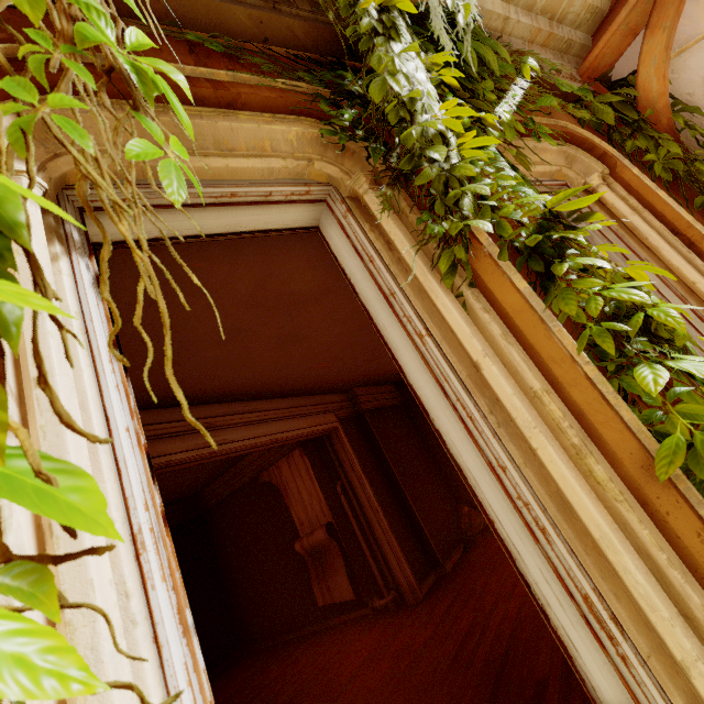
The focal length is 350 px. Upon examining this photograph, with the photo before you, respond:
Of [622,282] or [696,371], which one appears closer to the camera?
[696,371]

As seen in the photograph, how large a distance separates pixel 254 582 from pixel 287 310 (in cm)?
743

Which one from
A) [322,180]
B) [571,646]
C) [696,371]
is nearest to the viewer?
[696,371]

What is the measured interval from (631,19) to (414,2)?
2.00 metres

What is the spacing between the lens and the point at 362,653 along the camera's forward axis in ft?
16.1

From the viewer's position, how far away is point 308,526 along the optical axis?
24.2ft

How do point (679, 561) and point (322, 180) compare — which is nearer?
point (679, 561)

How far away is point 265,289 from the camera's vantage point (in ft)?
11.0

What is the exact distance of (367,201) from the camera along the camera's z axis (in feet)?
5.45

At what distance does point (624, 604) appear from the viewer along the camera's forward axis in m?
1.11

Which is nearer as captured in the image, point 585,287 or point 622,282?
point 585,287

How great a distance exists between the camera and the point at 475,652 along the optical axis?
356 centimetres

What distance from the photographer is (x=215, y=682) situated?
727 centimetres

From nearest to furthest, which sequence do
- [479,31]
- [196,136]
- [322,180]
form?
[196,136] < [322,180] < [479,31]

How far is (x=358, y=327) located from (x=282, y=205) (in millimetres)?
3388

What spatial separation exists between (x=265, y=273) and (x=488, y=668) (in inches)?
163

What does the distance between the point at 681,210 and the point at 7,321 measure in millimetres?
3700

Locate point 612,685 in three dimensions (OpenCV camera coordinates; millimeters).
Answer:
(818, 1050, 1107)

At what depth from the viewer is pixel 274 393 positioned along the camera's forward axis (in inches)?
227

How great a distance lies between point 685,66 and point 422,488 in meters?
7.10

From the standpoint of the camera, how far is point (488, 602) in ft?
14.6

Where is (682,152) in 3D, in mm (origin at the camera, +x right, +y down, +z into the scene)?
(2588, -1563, 2756)

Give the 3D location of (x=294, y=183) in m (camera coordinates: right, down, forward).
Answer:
(-0.28, -0.82, 1.70)
